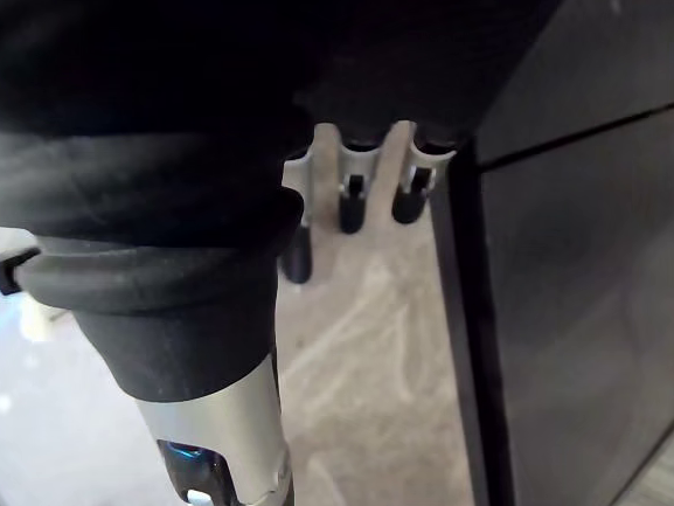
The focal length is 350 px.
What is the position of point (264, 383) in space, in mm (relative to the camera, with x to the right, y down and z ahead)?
(-17, 30, 79)

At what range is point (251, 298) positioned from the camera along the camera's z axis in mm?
66

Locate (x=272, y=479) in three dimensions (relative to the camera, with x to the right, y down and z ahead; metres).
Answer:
(-0.017, 0.059, 0.090)

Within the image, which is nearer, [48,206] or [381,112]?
[48,206]

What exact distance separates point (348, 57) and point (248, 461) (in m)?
0.088

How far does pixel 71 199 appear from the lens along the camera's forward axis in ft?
0.153

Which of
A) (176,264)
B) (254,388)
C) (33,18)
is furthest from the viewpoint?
(254,388)

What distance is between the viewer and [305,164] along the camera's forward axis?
0.438ft

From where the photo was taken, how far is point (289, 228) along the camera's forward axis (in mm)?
68

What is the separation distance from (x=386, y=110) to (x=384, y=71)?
0.042 feet

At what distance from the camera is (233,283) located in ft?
0.200

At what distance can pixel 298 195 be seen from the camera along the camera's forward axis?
0.073m

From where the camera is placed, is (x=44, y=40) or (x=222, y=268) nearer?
(x=44, y=40)

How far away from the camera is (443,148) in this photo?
11.9 centimetres

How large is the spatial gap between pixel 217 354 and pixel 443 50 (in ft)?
0.227

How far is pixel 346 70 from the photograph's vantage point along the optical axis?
2.50 inches

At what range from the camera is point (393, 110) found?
3.11 inches

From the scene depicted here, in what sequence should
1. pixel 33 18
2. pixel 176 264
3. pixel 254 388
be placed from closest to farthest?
pixel 33 18
pixel 176 264
pixel 254 388

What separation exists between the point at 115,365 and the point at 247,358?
2.5 cm

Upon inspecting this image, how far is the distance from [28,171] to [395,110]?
0.219ft

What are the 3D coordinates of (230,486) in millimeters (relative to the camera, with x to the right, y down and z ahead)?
(-25, 55, 81)

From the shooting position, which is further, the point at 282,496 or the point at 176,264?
the point at 282,496

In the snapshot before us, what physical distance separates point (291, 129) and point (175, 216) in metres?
0.024
